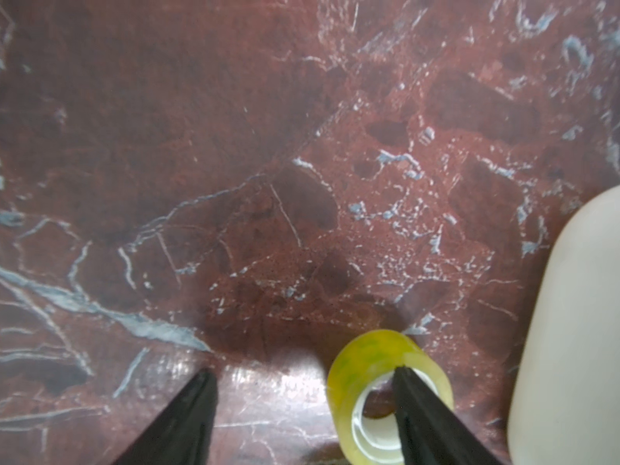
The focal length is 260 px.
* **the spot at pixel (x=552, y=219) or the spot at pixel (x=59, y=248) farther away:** The spot at pixel (x=552, y=219).
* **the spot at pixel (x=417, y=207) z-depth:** 10.9 centimeters.
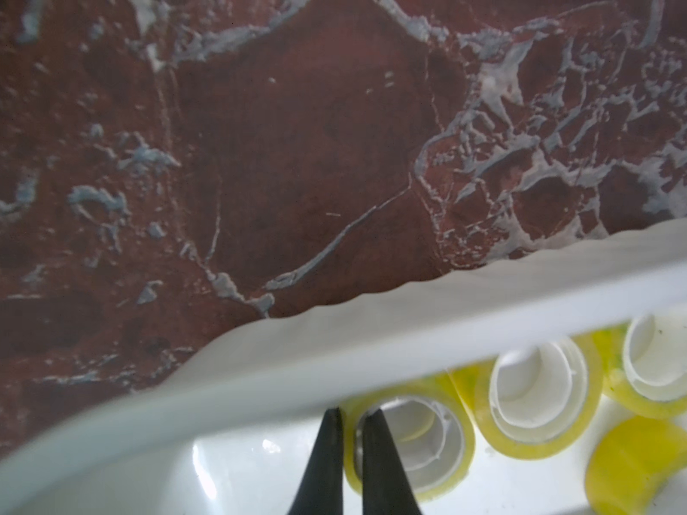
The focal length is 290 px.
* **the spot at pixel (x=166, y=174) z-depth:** 9.4 centimeters.
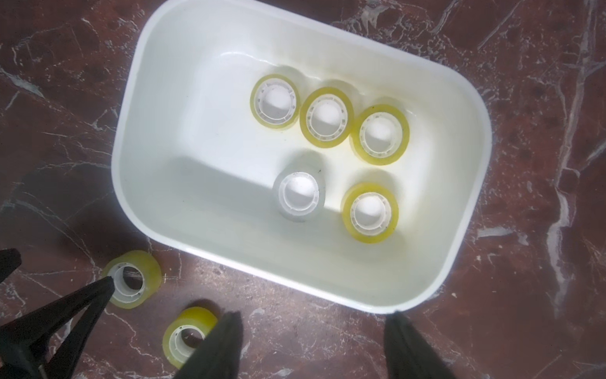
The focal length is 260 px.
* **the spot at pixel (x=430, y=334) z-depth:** 25.8 centimeters.
